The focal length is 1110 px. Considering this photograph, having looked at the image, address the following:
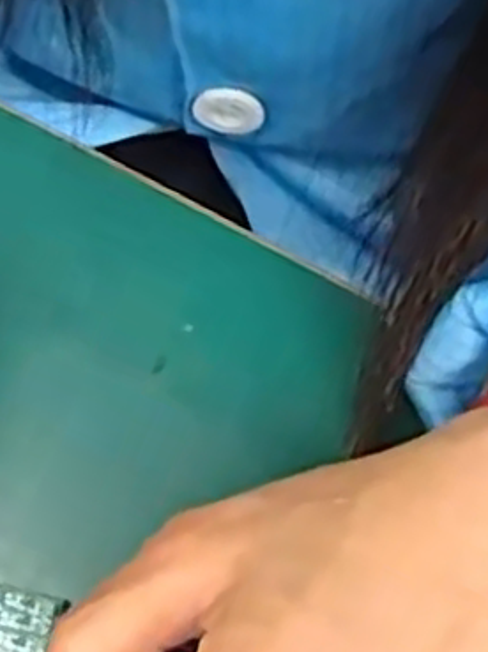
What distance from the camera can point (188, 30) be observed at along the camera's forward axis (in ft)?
0.886

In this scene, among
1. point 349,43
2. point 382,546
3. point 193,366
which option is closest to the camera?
point 382,546

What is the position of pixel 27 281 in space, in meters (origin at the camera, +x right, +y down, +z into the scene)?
(-0.060, -0.012, 0.307)

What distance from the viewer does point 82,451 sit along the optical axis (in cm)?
29.0

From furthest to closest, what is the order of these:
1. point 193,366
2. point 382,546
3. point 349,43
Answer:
1. point 193,366
2. point 349,43
3. point 382,546

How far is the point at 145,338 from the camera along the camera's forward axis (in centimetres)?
30.1

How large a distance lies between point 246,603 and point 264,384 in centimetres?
7.9

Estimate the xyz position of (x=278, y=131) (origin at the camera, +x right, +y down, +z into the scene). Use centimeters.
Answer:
(1.0, -5.6, 32.6)

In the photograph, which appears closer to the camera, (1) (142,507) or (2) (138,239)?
(1) (142,507)

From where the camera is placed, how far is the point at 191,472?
28.2cm

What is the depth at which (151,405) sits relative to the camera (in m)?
0.293

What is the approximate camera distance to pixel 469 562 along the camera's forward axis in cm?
22.8

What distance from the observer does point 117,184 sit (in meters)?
0.318

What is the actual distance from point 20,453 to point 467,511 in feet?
0.395

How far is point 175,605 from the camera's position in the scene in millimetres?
231

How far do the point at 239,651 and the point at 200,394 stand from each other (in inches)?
3.67

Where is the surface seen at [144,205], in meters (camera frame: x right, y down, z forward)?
(-0.028, -0.034, 0.315)

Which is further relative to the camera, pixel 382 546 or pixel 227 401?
pixel 227 401

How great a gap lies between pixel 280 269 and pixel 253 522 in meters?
0.088

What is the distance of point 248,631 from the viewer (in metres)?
0.213

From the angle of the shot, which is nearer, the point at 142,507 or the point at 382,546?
the point at 382,546

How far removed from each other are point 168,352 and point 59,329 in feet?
0.103

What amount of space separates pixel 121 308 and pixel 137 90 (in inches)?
2.50
